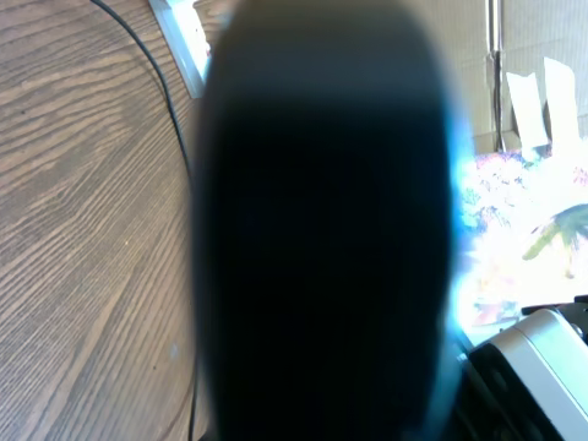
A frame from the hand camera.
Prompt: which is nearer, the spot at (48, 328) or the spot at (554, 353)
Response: spot at (554, 353)

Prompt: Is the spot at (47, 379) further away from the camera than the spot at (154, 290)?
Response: no

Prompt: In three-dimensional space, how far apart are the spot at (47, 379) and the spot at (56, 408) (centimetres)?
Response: 2.2

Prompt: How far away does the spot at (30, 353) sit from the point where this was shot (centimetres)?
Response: 25.3

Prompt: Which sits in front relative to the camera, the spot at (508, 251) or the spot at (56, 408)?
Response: spot at (56, 408)

